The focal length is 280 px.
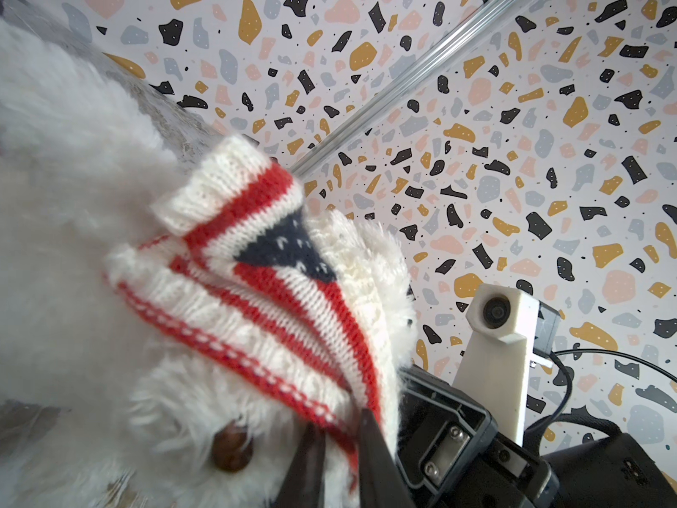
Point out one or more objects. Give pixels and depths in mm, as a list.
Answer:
- knitted sweater [275,282]: 81 mm

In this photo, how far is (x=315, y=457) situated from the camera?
71 millimetres

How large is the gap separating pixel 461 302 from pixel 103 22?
788mm

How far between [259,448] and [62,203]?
0.094 metres

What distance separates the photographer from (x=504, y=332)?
169mm

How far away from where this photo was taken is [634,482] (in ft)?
0.501

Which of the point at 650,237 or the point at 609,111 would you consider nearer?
the point at 650,237

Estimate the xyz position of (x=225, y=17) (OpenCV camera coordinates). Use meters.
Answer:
(-0.189, -0.371, 0.499)

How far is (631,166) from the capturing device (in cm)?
58.2

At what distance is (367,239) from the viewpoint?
4.77 inches

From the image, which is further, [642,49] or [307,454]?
[642,49]

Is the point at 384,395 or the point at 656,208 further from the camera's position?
the point at 656,208

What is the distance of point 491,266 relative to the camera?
0.638m

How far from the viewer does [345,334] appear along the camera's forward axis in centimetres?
8.8

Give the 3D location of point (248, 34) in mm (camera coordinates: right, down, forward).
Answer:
(-162, -368, 532)

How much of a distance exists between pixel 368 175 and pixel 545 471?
2.350 feet

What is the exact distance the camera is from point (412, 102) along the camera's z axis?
2.498 ft

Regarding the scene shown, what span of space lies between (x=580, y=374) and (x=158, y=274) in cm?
73.8
